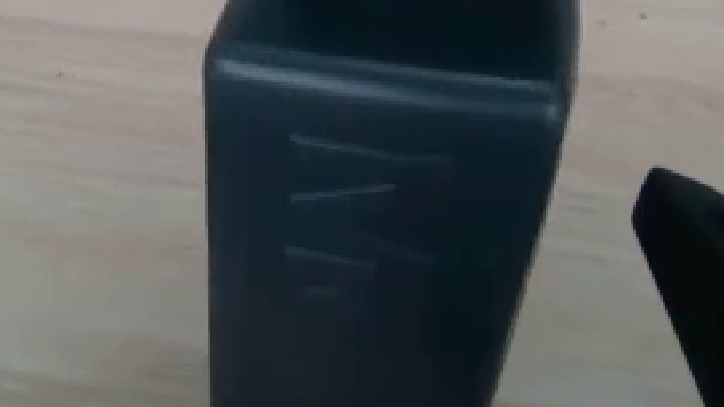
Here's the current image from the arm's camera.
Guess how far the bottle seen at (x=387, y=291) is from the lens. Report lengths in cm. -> 9.1
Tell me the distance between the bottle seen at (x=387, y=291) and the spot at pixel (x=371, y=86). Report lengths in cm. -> 2.3
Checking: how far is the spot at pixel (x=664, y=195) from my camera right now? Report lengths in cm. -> 12.3
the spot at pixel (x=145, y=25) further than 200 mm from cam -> yes
